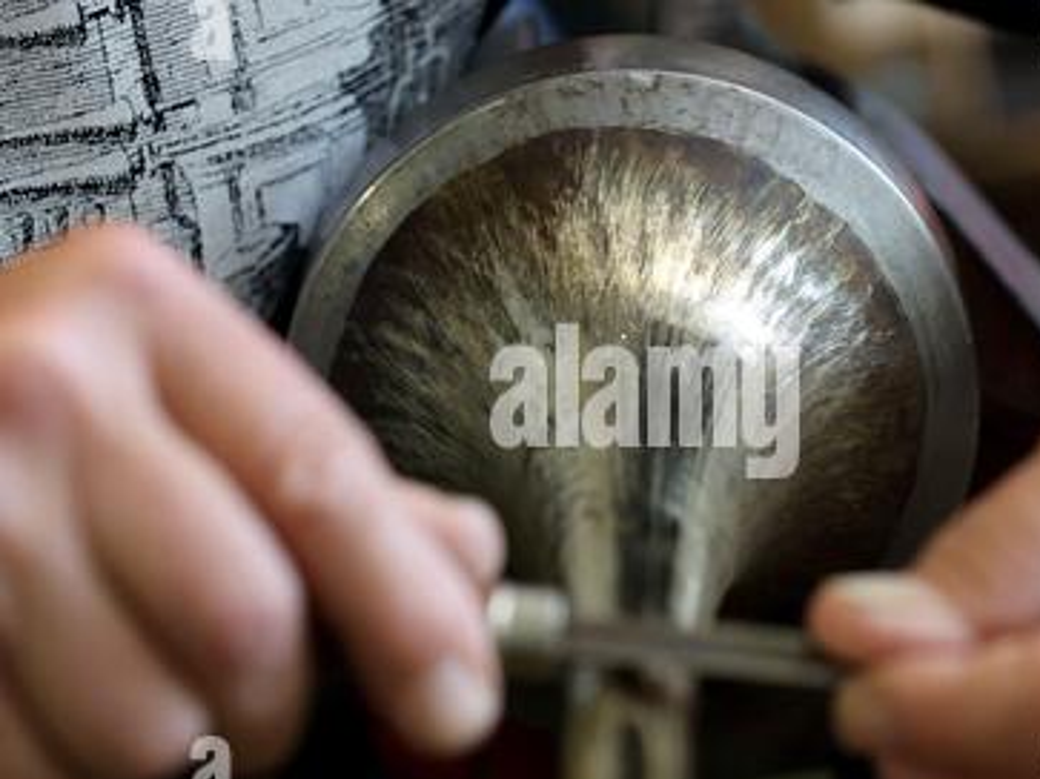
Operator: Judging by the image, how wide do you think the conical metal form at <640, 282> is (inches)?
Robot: approx. 3.7 inches
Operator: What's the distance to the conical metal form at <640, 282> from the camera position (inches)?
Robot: approx. 16.9 inches
